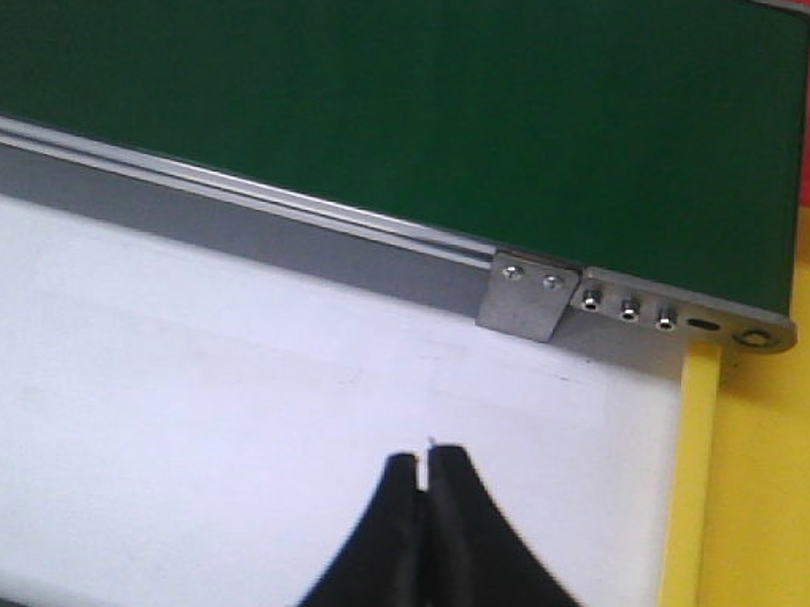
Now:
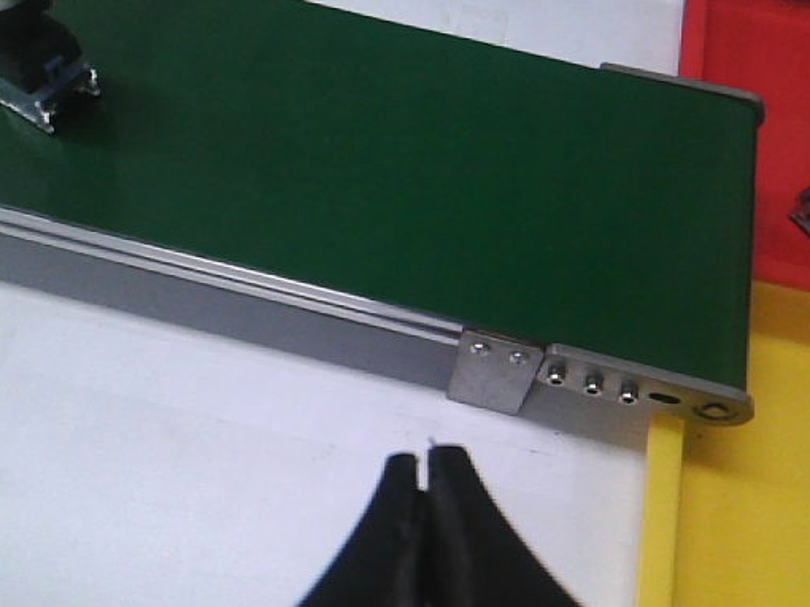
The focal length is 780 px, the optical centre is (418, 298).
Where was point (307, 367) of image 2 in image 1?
[334, 291]
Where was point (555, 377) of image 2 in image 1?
[589, 302]
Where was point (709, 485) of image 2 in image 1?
[745, 414]
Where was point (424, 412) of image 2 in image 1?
[453, 338]
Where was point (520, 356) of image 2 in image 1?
[554, 280]
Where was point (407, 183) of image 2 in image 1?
[438, 99]
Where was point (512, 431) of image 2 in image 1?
[542, 358]
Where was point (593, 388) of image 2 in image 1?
[629, 313]
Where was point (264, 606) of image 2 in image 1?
[292, 524]
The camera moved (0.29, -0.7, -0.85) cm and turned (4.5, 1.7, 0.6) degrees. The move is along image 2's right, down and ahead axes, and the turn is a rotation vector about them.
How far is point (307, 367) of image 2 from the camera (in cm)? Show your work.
In image 1: (334, 291)
Lens distortion: small
Without the rotation = (334, 291) rotated by (-4.5, -1.7, -0.6) degrees = (311, 353)
Parallax in y = 353 - 367 = -14 px
Pixels from centre = 353 - 298 = 55 px
Depth = (focal length · move down - pixels from centre · move ahead) / parallax = (780 · (-0.7) - 55 · (-0.85)) / (-14) = (-546 - (-46.75)) / (-14) = -499.25 / (-14) = 35.7 cm
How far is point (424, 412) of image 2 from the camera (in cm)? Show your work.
In image 1: (453, 338)
Lens distortion: small
Without the rotation = (453, 338) rotated by (-4.5, -1.7, -0.6) degrees = (431, 399)
Parallax in y = 399 - 412 = -13 px
Pixels from centre = 399 - 298 = 101 px
Depth = (focal length · move down - pixels from centre · move ahead) / parallax = (780 · (-0.7) - 101 · (-0.85)) / (-13) = (-546 - (-85.85)) / (-13) = -460.15 / (-13) = 35.4 cm
